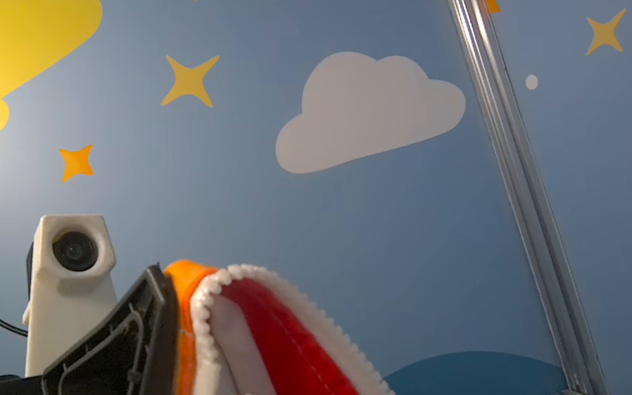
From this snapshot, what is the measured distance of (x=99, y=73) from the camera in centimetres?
66.9

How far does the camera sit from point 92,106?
25.99 inches

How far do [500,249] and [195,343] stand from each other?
77.0 centimetres

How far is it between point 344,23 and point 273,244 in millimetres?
355

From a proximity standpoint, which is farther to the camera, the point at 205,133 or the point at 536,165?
the point at 536,165

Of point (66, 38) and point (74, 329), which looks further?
point (66, 38)

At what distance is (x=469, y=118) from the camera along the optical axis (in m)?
0.838

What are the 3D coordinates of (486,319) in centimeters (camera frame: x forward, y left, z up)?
(80.5, -25.0, -17.9)

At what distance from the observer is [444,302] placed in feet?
2.589

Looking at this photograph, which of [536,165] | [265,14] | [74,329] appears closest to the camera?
[74,329]

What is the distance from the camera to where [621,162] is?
27.50 inches

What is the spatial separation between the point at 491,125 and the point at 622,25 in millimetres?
216

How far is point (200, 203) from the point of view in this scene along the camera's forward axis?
0.694 m

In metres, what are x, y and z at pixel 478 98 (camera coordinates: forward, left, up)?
(0.846, -0.246, 0.148)

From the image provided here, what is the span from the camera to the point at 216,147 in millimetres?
712

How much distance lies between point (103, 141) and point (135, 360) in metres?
0.606

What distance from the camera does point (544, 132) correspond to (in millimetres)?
796

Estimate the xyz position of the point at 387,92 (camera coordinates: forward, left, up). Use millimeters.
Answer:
(804, -102, 157)

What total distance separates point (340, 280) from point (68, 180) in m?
0.445

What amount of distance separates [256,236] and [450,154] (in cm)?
33.6

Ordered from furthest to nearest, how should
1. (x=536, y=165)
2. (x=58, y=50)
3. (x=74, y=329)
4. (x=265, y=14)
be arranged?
(x=536, y=165) > (x=265, y=14) > (x=58, y=50) > (x=74, y=329)

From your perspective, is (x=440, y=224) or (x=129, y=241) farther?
(x=440, y=224)

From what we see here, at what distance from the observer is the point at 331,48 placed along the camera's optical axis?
30.93 inches
